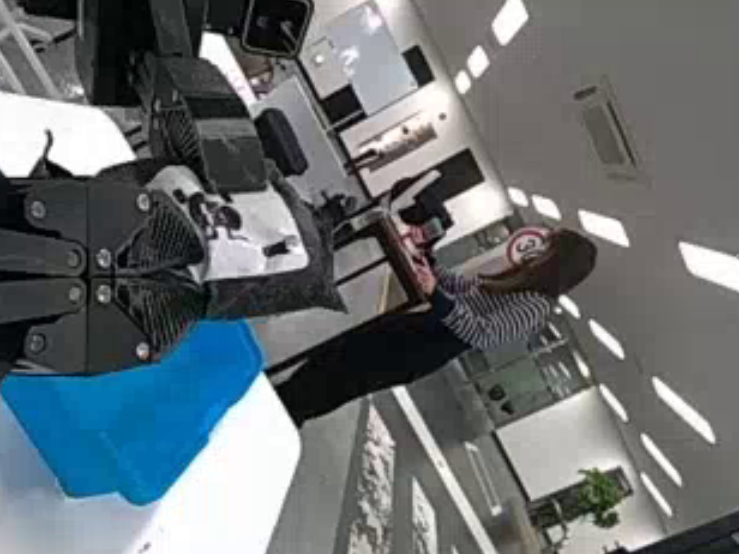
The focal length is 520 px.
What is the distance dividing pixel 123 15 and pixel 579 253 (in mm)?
1877

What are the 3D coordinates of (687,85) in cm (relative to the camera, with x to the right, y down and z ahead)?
(183.2, -110.8, 297.0)

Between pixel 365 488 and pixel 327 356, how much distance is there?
1.463m

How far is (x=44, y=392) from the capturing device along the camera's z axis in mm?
374

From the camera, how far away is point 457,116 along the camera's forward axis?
23.113 feet

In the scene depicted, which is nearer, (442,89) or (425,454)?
(425,454)

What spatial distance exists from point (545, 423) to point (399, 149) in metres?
4.484

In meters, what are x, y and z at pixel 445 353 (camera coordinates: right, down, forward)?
(0.294, 0.300, 2.036)

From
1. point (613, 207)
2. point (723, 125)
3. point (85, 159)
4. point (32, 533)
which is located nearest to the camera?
point (32, 533)

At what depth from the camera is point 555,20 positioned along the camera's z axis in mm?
4036

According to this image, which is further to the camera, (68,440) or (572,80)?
(572,80)

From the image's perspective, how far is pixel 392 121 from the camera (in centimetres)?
713.9

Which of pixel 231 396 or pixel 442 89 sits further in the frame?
pixel 442 89

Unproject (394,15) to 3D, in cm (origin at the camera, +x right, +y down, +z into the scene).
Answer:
(32.8, -342.8, 677.1)

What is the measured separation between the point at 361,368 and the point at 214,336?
142.8cm

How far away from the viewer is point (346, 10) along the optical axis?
6.831 m

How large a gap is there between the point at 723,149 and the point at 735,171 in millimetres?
141

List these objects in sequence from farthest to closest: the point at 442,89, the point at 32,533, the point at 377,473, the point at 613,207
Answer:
the point at 442,89, the point at 613,207, the point at 377,473, the point at 32,533

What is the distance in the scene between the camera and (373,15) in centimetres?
677.4

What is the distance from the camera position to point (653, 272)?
4.471 metres

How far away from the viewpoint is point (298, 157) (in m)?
1.568

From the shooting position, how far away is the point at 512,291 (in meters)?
1.952

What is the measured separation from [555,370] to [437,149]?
11.717 feet
